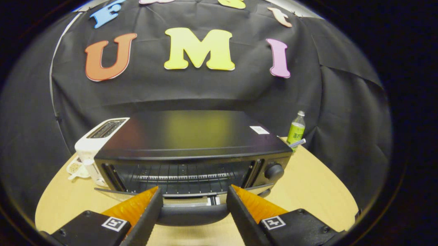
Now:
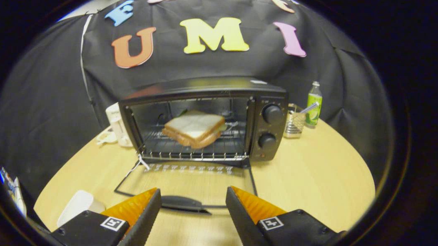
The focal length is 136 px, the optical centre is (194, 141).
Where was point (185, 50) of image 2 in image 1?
[165, 65]
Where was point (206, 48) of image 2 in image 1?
[189, 64]
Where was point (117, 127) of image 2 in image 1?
[91, 168]
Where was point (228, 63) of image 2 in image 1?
[210, 84]
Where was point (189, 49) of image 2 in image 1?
[170, 64]
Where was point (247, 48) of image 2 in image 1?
[232, 67]
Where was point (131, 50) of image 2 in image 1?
[105, 59]
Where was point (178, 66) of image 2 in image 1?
[154, 84]
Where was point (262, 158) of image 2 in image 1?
hidden
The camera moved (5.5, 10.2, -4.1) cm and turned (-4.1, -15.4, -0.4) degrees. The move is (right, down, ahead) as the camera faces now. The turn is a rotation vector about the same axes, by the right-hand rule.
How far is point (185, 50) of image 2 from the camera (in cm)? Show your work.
Match in image 1: (165, 65)
Lens distortion: too large to triangulate
Estimated depth ≈ 56.3 cm
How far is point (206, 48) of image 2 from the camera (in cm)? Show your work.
Match in image 1: (189, 64)
Lens distortion: too large to triangulate
Estimated depth ≈ 54.2 cm
